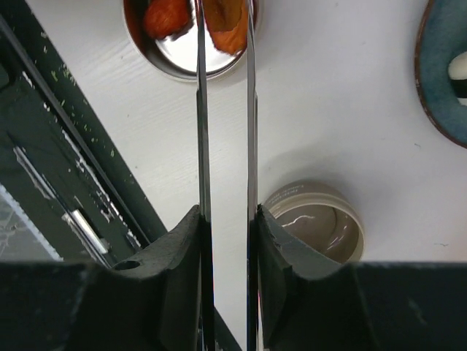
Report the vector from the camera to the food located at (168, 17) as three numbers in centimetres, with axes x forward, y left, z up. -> [24.0, 5.5, 13.4]
